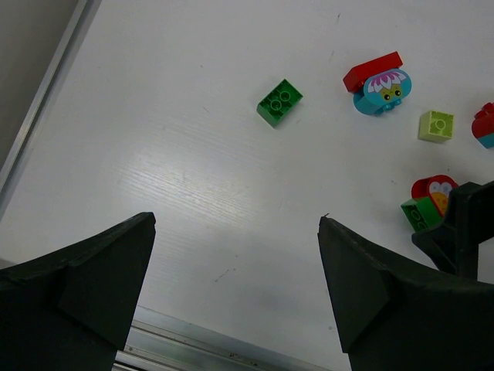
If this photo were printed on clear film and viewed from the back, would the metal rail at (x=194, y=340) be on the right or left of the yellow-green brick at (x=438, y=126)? right
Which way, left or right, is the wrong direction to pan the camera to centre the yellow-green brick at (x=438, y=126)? left
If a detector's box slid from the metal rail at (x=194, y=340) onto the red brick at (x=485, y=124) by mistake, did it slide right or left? right
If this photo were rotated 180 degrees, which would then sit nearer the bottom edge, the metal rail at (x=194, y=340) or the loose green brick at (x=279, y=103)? the loose green brick
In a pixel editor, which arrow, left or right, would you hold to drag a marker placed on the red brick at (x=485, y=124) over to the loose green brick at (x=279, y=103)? left
